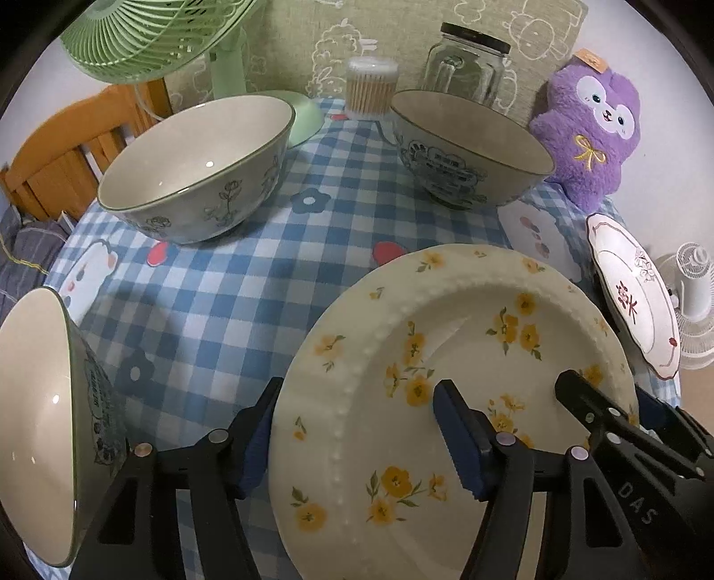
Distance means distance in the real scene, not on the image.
**How far from pixel (x=362, y=501) is pixel (x=437, y=87)?**
Pixel (x=437, y=87) and pixel (x=362, y=501) are 12.2 in apart.

**Quick one: pixel (x=362, y=501) or pixel (x=403, y=288), which is farther out from the camera?**
Depth comparison of pixel (x=403, y=288) and pixel (x=362, y=501): the farther is pixel (x=403, y=288).

**Need depth of pixel (x=223, y=101) from the camera.**
Judging by eye, pixel (x=223, y=101) is 5.3 in from the camera.

